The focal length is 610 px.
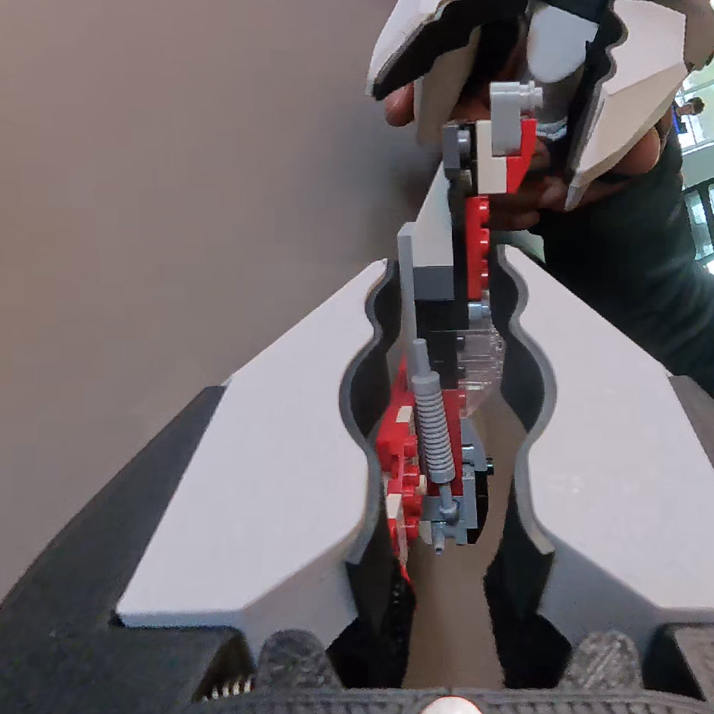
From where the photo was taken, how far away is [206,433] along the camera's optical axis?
0.091 meters

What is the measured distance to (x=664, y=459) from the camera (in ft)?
0.250

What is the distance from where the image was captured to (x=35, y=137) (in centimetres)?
11.9

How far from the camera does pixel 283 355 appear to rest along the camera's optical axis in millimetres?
103

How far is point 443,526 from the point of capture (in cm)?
15.5

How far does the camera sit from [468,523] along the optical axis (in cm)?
15.5

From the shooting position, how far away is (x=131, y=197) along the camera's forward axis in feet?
0.439

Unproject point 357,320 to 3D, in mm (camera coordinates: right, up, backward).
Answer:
(1, 7, -110)

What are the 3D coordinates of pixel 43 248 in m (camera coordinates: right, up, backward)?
(-0.053, 0.019, -0.116)

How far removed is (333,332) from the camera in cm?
10.7

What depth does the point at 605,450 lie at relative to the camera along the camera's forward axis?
3.11 inches
